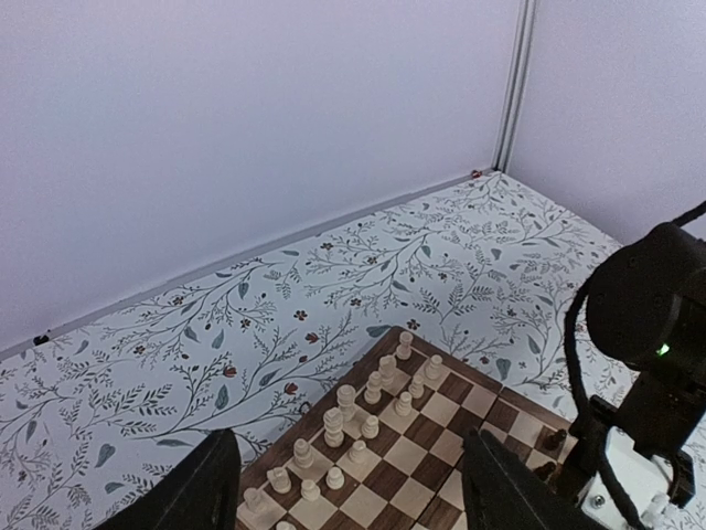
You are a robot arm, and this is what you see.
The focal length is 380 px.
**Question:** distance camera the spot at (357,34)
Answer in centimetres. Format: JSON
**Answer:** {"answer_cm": 48.8}

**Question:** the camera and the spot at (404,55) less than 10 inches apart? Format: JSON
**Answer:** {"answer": false}

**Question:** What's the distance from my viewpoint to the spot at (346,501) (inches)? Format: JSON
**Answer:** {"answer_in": 10.7}

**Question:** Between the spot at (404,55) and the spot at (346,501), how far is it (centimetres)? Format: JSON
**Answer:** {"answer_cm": 61.5}

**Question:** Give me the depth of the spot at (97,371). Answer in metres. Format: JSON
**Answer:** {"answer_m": 0.379}

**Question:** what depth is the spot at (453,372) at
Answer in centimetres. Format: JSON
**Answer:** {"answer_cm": 37.8}

